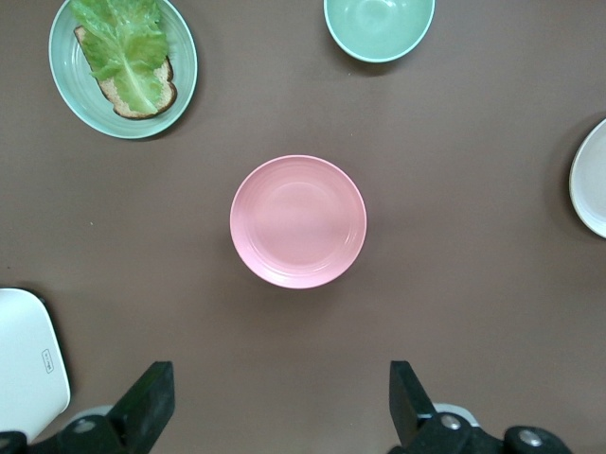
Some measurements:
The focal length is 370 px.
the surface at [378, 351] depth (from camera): 600 mm
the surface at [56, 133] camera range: 536 mm
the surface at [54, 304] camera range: 593 mm
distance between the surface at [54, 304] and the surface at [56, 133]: 272 mm
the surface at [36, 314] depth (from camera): 557 mm
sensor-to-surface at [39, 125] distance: 534 mm
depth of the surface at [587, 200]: 528 mm
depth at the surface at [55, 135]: 536 mm
